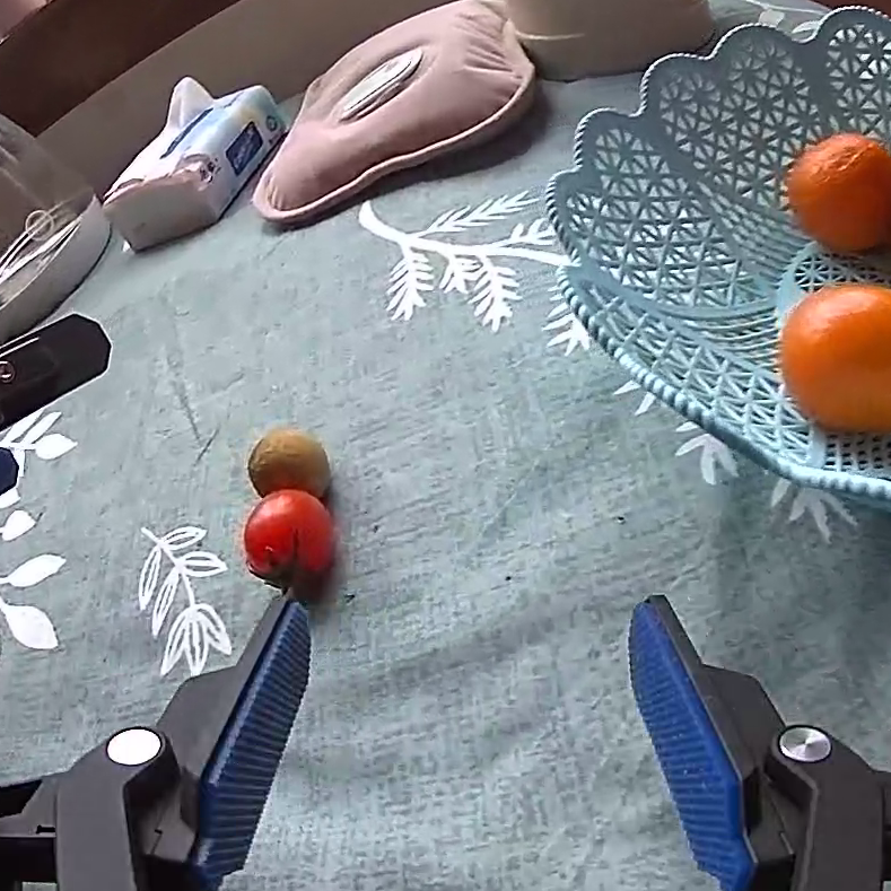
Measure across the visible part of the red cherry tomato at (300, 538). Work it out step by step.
Real size ≈ 2.6 cm
Edge pixels: (243, 538), (334, 538)
Size in the image = 334 − 243 = 91 px
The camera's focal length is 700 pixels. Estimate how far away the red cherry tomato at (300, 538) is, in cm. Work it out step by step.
Depth = focal length × real size / size in the image = 700 × 2.6 / 91 = 20.0 cm
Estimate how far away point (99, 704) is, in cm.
19.8
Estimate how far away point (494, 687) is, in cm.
15.6
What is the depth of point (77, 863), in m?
0.053
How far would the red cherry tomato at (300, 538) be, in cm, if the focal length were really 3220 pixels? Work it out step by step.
Depth = focal length × real size / size in the image = 3220 × 2.6 / 91 = 92.0 cm
